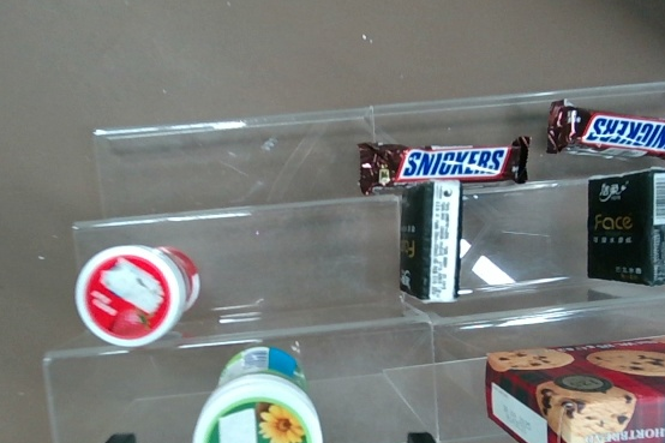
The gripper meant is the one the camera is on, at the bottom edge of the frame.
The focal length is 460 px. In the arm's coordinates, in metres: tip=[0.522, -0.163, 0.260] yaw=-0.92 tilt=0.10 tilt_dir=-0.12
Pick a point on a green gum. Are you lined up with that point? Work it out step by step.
Green gum: pixel (257, 437)
Where the gripper would land: (274, 401)
Error right in the image ≈ -0.007 m
Error up in the image ≈ -0.015 m
Image right, in the arm's axes = (cos(yaw), sin(yaw)) = (cos(-0.92), sin(-0.92)) = (0.606, -0.796)
Image up, in the arm's axes = (-sin(yaw), cos(yaw)) = (0.796, 0.606)
Move = error right × image right + error up × image up = -0.007 × (0.606, -0.796) + (-0.015) × (0.796, 0.606) = (-0.016, -0.004) m
Target = tip + move = (0.522, -0.163) + (-0.016, -0.004) = (0.506, -0.167) m
Distance to move = √((-0.016)² + (-0.004)²) = 0.016 m
Lined up (within 0.02 m)? 0.016 < 0.02, so yes
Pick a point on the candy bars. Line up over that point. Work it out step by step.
Candy bars: pixel (442, 165)
Where the gripper would land: (274, 401)
Error right in the image ≈ 0.140 m
Error up in the image ≈ 0.131 m
Image right, in the arm's axes = (cos(yaw), sin(yaw)) = (cos(-0.92), sin(-0.92)) = (0.606, -0.796)
Image up, in the arm's axes = (-sin(yaw), cos(yaw)) = (0.796, 0.606)
Move = error right × image right + error up × image up = 0.140 × (0.606, -0.796) + 0.131 × (0.796, 0.606) = (0.189, -0.032) m
Target = tip + move = (0.522, -0.163) + (0.189, -0.032) = (0.711, -0.195) m
Distance to move = √(0.189² + (-0.032)²) = 0.192 m
Lined up before moving (within 0.02 m)? 0.192 ≥ 0.02, so no
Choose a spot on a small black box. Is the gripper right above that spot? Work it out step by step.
Small black box: pixel (635, 227)
Where the gripper would land: (274, 401)
Error right in the image ≈ 0.236 m
Error up in the image ≈ 0.073 m
Image right, in the arm's axes = (cos(yaw), sin(yaw)) = (cos(-0.92), sin(-0.92)) = (0.606, -0.796)
Image up, in the arm's axes = (-sin(yaw), cos(yaw)) = (0.796, 0.606)
Move = error right × image right + error up × image up = 0.236 × (0.606, -0.796) + 0.073 × (0.796, 0.606) = (0.201, -0.144) m
Target = tip + move = (0.522, -0.163) + (0.201, -0.144) = (0.723, -0.307) m
Distance to move = √(0.201² + (-0.144)²) = 0.247 m
Lined up (within 0.02 m)? 0.247 ≥ 0.02, so no
